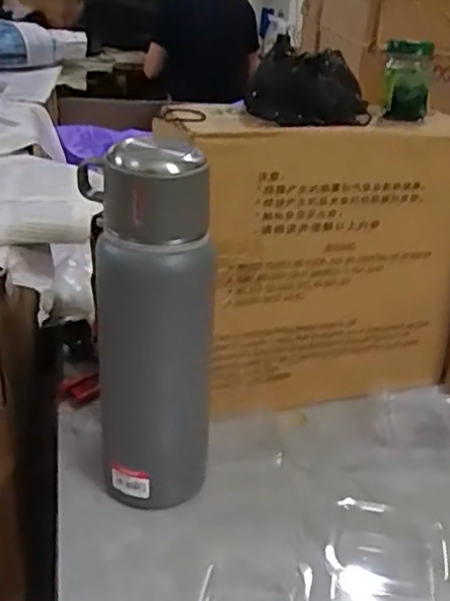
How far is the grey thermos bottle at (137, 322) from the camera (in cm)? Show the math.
Endpoints: (139, 137), (174, 506)
True size ≈ 26.9 cm
Size in the image = sqrt((174 - 139)^2 + (506 - 137)^2) = 371 px
Focal length ≈ 660 px
Depth = focal length * true size / size in the image = 660 * 26.9 / 371 = 47.9 cm
